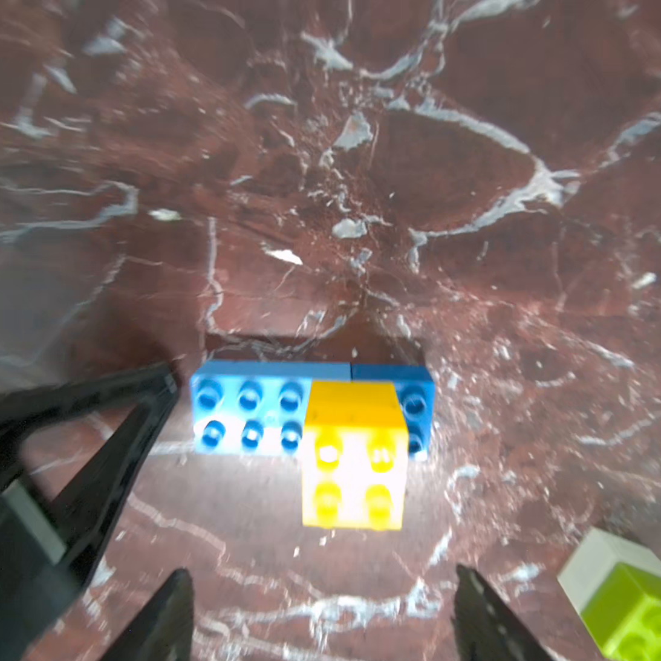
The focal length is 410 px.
If a robot told to pick up whichever of the long light-blue lego brick at 249,399 or the clamped lime-green brick at 644,618 is on the right grabbed the wrong one, which did it grab?

the long light-blue lego brick

Suppose the clamped lime-green brick at 644,618 gets bumped rightward in the photo. Does that move it toward the centre?

no

